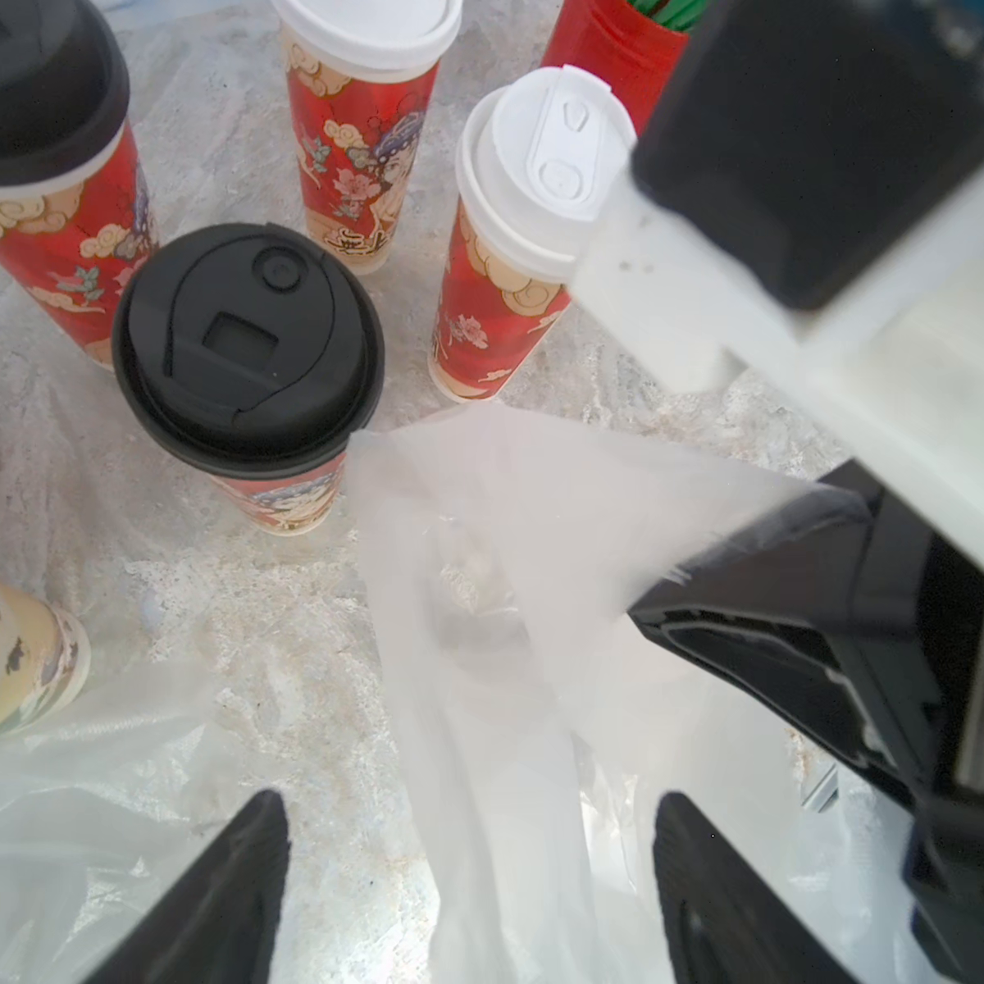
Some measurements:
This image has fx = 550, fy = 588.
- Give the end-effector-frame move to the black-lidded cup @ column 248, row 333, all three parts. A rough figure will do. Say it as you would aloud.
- Left: three inches, up: two inches, forward: five inches.
